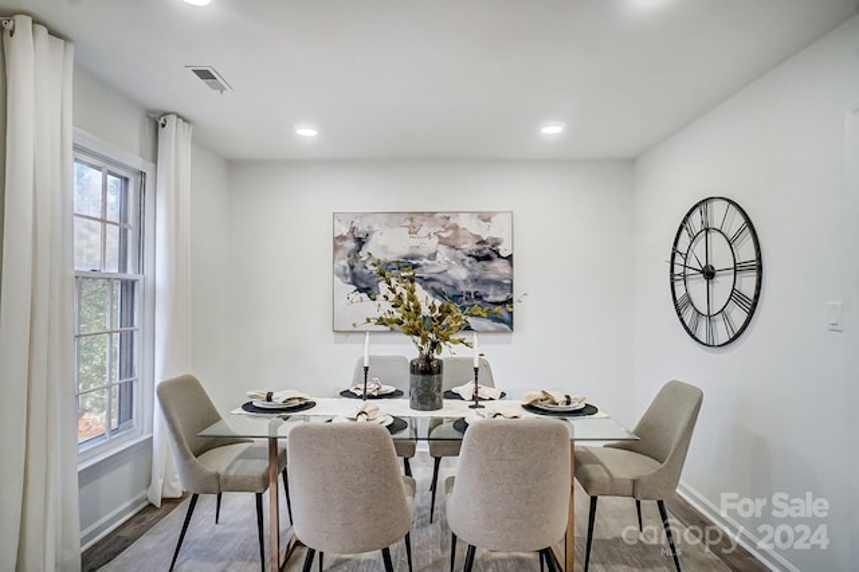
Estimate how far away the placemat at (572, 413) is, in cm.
231.1
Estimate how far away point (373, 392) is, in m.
2.71
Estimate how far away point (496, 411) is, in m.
2.15
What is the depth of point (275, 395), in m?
2.45
